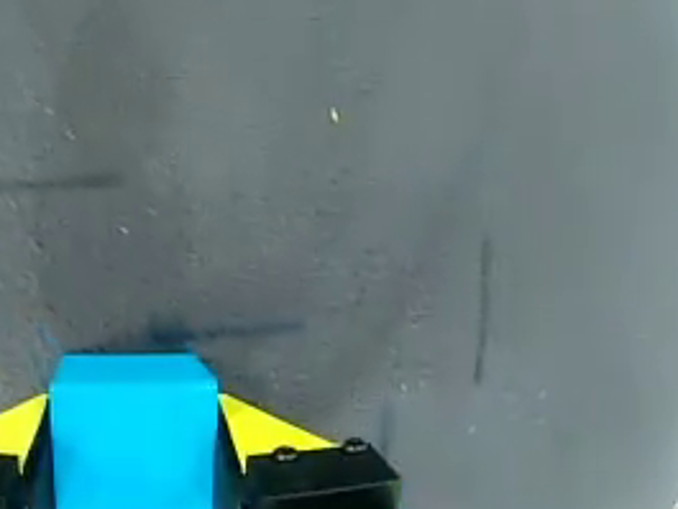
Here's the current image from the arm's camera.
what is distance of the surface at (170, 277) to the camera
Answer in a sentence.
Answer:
Along the camera's viewing axis, the surface at (170, 277) is 0.116m out.
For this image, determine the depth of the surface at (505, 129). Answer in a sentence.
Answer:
The surface at (505, 129) sits 0.156m from the camera.
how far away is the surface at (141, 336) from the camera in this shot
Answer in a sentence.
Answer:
The surface at (141, 336) appears at a camera distance of 0.115m.
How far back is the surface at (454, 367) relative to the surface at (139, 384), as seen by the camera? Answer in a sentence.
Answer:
The offset in depth of the surface at (454, 367) relative to the surface at (139, 384) is 0.065m.
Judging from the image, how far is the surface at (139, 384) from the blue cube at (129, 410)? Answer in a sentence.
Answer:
The real-world distance between the surface at (139, 384) and the blue cube at (129, 410) is approximately 0.005m.
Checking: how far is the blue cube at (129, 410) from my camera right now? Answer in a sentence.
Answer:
From where the picture was taken, the blue cube at (129, 410) is about 0.086m away.
